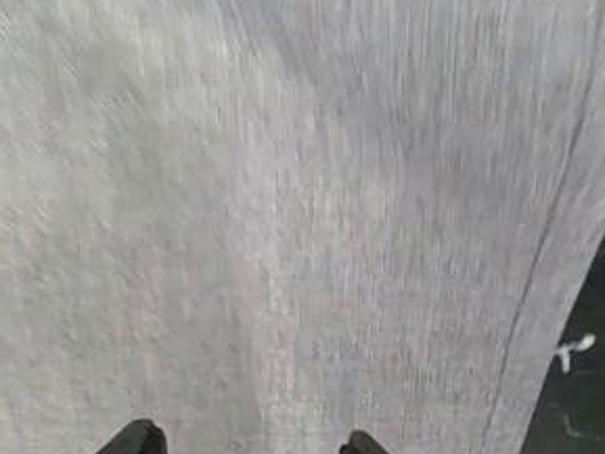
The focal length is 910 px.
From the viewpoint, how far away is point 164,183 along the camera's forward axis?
0.19 meters

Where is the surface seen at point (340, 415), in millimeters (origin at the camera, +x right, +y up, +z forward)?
(9, -45, 214)

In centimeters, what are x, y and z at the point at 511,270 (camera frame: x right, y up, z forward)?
(4.7, -1.0, 20.6)

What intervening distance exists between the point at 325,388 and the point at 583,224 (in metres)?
0.07

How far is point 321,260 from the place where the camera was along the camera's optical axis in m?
0.20

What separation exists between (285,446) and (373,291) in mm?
45

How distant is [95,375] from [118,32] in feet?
0.25

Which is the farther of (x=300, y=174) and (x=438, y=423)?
(x=438, y=423)

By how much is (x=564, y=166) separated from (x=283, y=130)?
0.06m

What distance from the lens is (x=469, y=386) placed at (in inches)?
8.45

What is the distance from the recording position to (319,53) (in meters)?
0.18

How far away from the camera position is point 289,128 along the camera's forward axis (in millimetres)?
190

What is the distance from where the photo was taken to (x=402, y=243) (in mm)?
201

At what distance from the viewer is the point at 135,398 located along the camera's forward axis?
8.20 inches

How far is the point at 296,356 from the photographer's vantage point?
0.21 metres

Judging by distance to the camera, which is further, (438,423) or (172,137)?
(438,423)

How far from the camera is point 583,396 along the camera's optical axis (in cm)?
21.9

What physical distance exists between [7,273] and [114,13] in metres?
0.06

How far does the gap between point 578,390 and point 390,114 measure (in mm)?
83

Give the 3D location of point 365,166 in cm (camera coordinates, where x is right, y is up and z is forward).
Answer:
(1.3, 1.2, 19.4)
